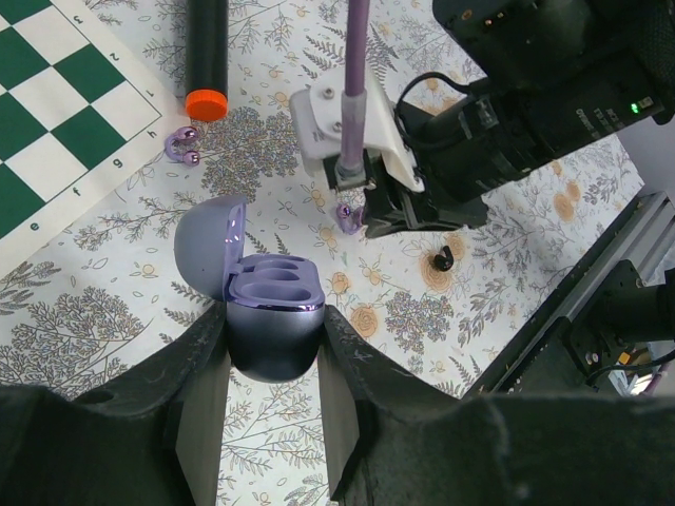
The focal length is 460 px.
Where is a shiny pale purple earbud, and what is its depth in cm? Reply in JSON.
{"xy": [186, 136], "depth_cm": 34.8}
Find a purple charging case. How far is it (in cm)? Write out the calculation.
Location: (266, 285)
Opposite edges: (207, 201), (307, 370)
Size in pixels = √((307 - 207)² + (370 - 201)²) = 196 px
Physical size ≈ 5.3 cm
Distance from the camera = focal length · physical size / size in pixels = 460 · 5.3 / 196 = 12.4 cm
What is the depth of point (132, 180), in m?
0.330
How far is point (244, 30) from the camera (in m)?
0.415
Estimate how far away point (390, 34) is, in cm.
50.9
